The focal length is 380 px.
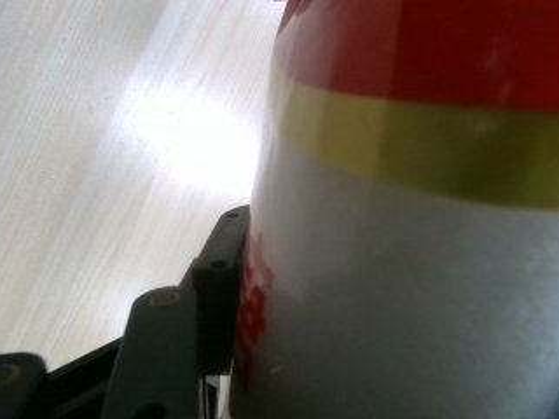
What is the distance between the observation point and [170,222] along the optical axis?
0.34 metres

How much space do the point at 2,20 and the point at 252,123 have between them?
293 millimetres

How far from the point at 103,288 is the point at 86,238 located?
0.195 ft

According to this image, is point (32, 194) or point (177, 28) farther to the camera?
point (177, 28)

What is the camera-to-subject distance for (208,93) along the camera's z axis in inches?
12.34

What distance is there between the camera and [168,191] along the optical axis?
318 millimetres

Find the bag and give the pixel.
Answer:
(453, 217)

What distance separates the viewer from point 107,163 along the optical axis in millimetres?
233

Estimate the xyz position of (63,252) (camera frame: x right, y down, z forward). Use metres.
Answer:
(-0.126, 0.025, 0.228)

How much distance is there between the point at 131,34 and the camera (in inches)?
8.24

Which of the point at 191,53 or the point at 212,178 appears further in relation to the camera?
the point at 212,178

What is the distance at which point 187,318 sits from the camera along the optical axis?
0.07m

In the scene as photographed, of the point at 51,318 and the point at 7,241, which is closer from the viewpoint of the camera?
the point at 7,241

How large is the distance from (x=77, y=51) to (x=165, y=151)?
0.361 ft

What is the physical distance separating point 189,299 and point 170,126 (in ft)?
0.75

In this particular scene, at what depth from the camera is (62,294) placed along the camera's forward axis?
24.3 cm

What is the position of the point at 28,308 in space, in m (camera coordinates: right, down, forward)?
(-0.141, 0.056, 0.219)

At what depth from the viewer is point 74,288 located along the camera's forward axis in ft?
0.83
